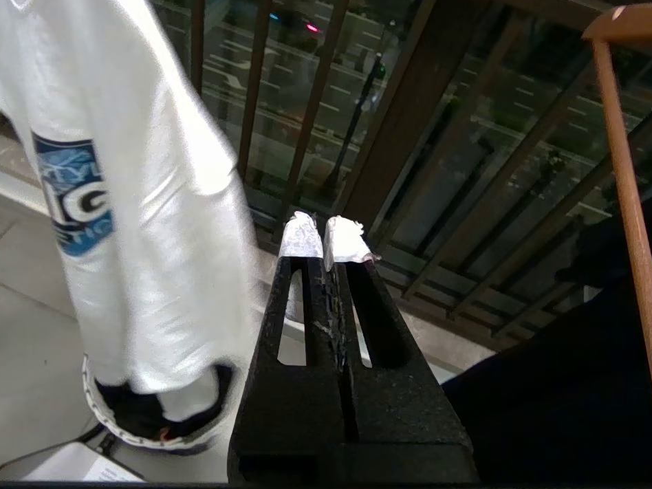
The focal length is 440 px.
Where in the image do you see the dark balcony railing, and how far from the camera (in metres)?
(412, 134), 0.865 metres

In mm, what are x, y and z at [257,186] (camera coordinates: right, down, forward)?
(-176, -148, 1116)

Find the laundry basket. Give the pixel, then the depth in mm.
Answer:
[116, 424], 865 mm

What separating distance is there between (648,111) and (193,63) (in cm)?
78.9

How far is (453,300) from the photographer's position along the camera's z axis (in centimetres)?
115.2

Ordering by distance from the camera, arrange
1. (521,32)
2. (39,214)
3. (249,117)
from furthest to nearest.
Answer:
(39,214), (249,117), (521,32)

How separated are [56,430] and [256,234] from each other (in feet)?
2.428

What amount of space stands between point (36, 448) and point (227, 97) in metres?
1.001

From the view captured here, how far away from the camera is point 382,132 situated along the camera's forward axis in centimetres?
87.6

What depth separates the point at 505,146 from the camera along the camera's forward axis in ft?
2.739

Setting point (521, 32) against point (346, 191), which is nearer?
point (521, 32)

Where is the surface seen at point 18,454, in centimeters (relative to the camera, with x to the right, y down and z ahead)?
(-77.8, 53.5, 104.4)

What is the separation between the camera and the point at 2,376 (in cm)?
112.8

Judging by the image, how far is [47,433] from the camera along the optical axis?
3.559ft

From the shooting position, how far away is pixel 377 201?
40.21 inches

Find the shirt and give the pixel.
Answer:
(136, 203)

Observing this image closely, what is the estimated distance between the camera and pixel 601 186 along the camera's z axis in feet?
2.699

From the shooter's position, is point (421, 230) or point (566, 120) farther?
point (421, 230)

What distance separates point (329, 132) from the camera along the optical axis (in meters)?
0.940

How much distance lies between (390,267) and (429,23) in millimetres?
601
